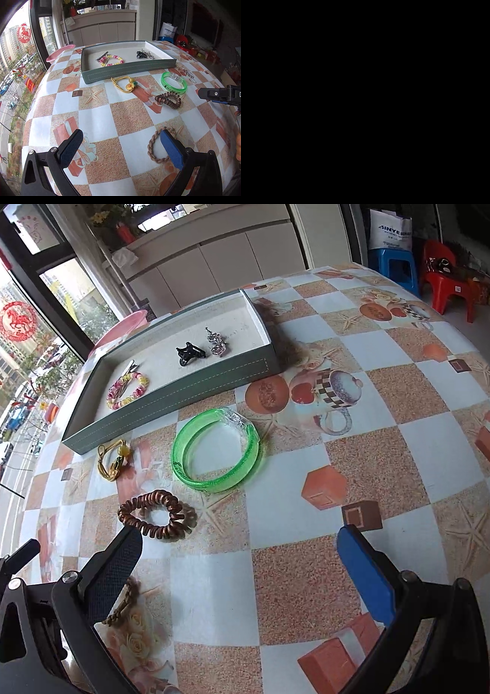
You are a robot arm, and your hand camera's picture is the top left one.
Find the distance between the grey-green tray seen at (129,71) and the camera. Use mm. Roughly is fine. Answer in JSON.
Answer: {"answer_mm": 226}
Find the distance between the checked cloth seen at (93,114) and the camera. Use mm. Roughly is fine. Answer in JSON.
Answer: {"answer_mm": 162}
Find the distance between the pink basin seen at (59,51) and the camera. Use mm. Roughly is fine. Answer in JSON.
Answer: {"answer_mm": 869}
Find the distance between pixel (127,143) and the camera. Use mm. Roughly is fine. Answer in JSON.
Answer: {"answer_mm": 131}
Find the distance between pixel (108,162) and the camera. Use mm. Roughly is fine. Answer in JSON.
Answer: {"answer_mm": 113}
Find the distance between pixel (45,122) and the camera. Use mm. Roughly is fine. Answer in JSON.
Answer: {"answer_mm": 139}
